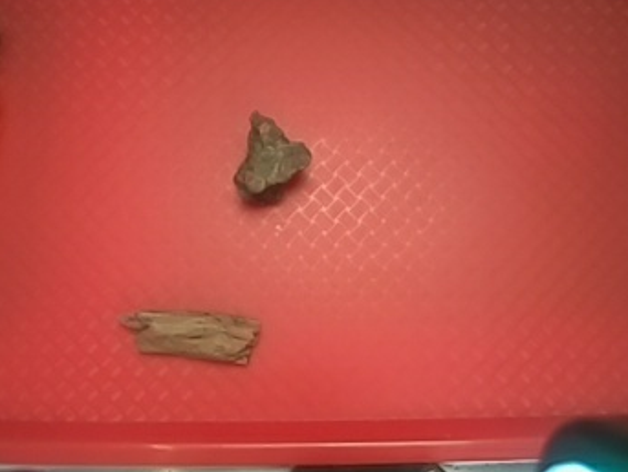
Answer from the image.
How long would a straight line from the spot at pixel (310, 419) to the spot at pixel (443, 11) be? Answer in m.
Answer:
0.24 meters.
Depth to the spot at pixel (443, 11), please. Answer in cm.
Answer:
35 centimeters.
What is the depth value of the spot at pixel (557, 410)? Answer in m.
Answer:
0.31 meters.
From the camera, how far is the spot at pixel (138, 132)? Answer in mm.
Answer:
339 millimeters.
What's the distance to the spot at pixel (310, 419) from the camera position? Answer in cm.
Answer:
31 centimeters.
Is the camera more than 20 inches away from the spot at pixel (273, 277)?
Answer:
No.
